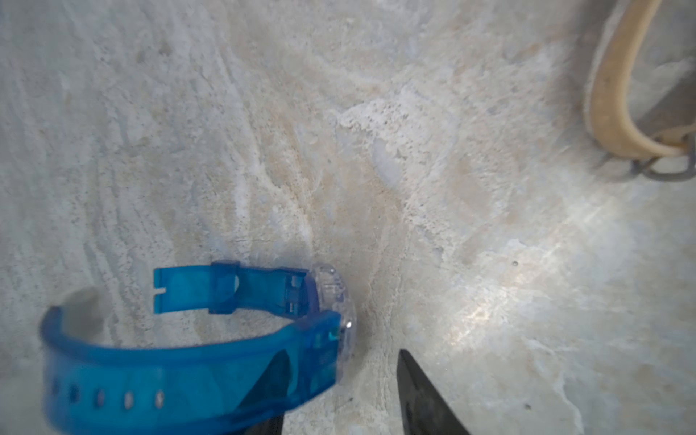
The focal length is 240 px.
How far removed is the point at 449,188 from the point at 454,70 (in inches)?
1.74

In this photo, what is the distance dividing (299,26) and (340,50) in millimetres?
20

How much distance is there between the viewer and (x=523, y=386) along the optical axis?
107mm

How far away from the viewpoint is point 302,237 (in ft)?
0.373

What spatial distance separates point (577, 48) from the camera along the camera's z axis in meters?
0.091

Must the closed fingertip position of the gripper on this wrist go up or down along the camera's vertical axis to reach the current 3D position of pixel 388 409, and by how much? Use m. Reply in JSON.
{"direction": "down", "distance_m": 0.034}

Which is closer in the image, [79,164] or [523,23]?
[523,23]

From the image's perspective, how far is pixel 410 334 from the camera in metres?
0.111

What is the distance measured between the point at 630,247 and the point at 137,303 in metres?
0.228

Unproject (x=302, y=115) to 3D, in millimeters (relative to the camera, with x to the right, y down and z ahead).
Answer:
(-18, -44, 108)

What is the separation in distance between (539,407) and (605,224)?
0.258ft

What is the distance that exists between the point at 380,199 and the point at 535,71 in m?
0.075

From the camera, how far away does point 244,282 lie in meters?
0.115

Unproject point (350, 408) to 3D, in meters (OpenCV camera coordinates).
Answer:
(0.004, 0.086, 0.119)

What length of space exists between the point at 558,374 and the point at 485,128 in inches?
4.07

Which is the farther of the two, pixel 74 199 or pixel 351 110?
pixel 74 199

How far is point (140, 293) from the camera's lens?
0.129 meters

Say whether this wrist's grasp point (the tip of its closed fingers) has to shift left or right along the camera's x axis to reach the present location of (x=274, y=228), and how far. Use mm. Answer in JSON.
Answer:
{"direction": "left", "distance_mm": 32}

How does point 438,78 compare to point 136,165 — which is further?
point 136,165

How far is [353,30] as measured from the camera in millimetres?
101

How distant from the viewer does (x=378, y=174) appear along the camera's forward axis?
106 millimetres

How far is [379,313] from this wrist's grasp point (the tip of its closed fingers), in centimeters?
2.6

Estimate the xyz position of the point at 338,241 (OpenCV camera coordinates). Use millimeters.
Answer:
(-2, 8, 111)

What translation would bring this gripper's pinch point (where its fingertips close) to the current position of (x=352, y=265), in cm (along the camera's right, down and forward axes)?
(0.4, -3.2, 1.6)

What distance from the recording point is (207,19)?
10.9 cm
